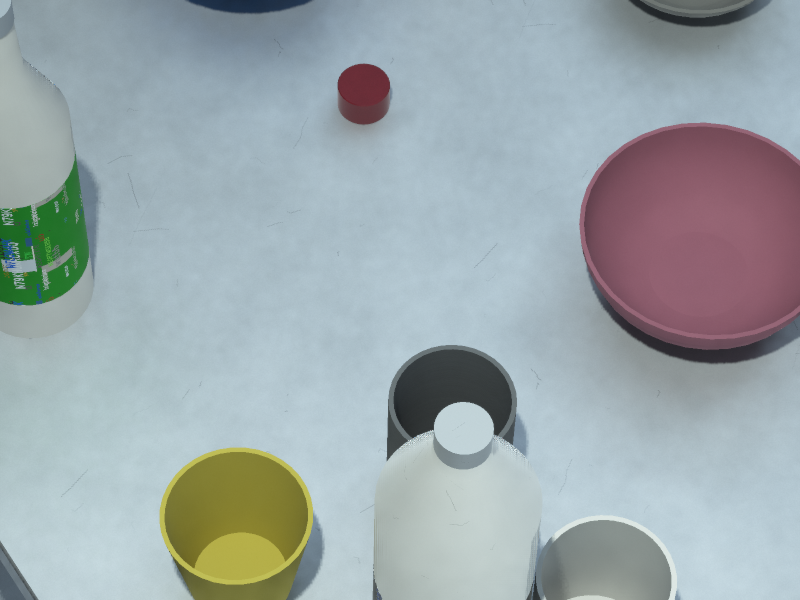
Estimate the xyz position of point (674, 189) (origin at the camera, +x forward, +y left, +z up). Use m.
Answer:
(1.882, -0.178, 0.072)

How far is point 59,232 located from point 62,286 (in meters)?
0.058

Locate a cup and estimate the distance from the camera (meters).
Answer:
(237, 524), 1.757 meters

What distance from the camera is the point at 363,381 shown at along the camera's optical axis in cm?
182.4

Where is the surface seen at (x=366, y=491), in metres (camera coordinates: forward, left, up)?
(1.784, 0.021, -0.118)

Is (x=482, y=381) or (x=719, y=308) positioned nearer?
(x=482, y=381)

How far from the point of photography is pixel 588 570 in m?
1.715

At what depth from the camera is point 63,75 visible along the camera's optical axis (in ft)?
6.372

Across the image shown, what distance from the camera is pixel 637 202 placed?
187.4 cm

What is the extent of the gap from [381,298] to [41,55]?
29.7 centimetres

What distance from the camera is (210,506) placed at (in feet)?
5.691

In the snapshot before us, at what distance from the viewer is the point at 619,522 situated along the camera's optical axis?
166.0cm

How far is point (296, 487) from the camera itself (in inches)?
66.85

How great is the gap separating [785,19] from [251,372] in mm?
453

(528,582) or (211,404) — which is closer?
(528,582)

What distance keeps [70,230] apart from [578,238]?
0.337 m

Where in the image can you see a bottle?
[456, 515]

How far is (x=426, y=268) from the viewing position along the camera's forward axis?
1.868 m

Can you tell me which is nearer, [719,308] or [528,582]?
[528,582]
